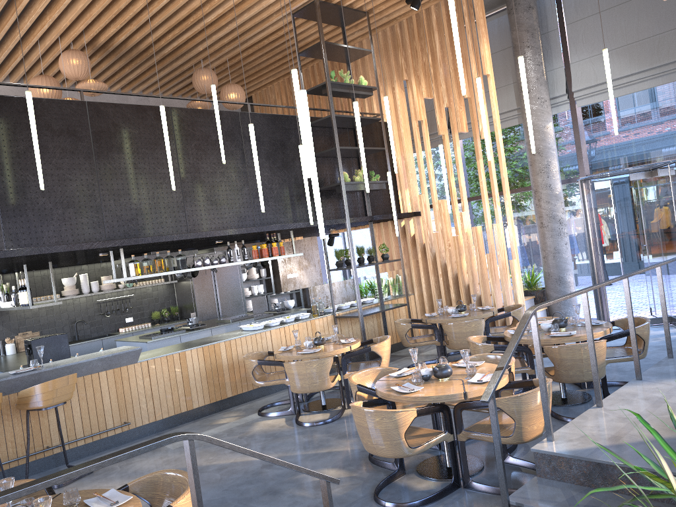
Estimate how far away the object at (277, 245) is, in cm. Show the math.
Edges: (276, 234), (277, 255)
Real size ≈ 33.0 cm
Size in the image = √((277 - 276)² + (255 - 234)²) = 21 px
Focal length ≈ 590 px
Depth = focal length × real size / size in the image = 590 × 33.0 / 21 = 927.1 cm
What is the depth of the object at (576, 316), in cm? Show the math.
Edges: (576, 303), (576, 326)
Real size ≈ 24.3 cm
Size in the image = 326 - 303 = 23 px
Depth = focal length × real size / size in the image = 590 × 24.3 / 23 = 623.3 cm
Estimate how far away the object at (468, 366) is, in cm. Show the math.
Edges: (463, 349), (471, 377)
Real size ≈ 23.8 cm
Size in the image = √((471 - 463)² + (377 - 349)²) = 29 px
Depth = focal length × real size / size in the image = 590 × 23.8 / 29 = 484.2 cm
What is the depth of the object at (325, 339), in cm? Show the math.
Edges: (304, 341), (332, 339)
Real size ≈ 37.3 cm
Size in the image = √((332 - 304)² + (341 - 339)²) = 28 px
Depth = focal length × real size / size in the image = 590 × 37.3 / 28 = 786.0 cm
